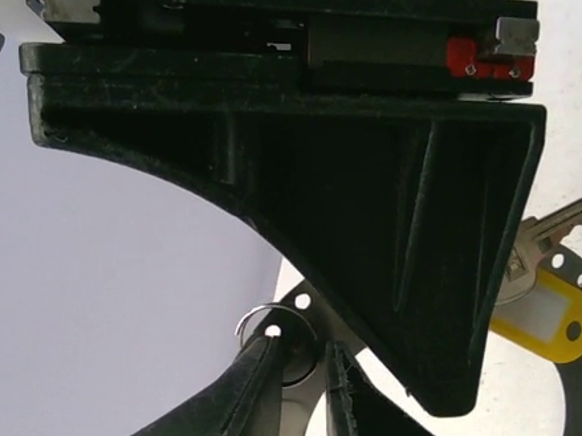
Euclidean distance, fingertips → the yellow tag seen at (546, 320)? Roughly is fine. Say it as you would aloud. Three inches
